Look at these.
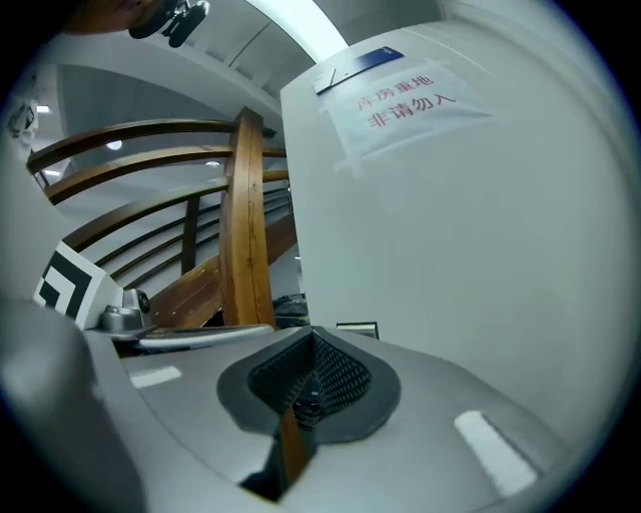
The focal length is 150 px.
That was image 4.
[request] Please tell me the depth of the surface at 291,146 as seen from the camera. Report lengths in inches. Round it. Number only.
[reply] 14
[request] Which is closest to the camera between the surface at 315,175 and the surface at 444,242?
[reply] surface at 444,242
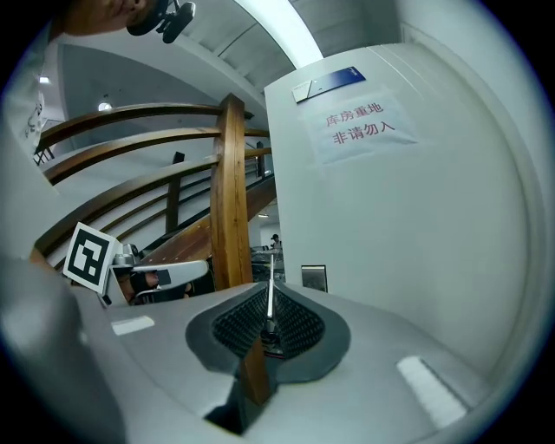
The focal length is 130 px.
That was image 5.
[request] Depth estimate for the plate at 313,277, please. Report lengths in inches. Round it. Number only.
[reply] 14
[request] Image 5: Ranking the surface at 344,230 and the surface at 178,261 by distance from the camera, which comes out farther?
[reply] surface at 178,261
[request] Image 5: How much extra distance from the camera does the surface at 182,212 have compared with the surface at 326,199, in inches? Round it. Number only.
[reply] 49
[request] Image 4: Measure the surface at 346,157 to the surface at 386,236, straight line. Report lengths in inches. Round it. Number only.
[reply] 7
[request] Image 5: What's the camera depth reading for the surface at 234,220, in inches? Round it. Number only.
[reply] 26
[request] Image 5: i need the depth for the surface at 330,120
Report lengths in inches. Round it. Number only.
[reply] 14
